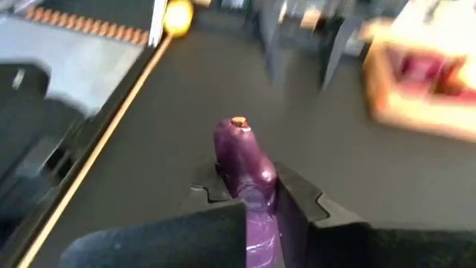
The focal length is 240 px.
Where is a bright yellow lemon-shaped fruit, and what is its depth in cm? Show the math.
Pixel: (179, 12)
Opposite edges: (163, 18), (191, 18)
Size in pixels = 191 - 163 = 28 px
True size ≈ 5.9 cm
Depth = focal length * true size / size in pixels = 240 * 5.9 / 28 = 50.6 cm
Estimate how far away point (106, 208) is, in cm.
31.0
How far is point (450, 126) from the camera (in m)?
0.442
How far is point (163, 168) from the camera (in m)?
0.356
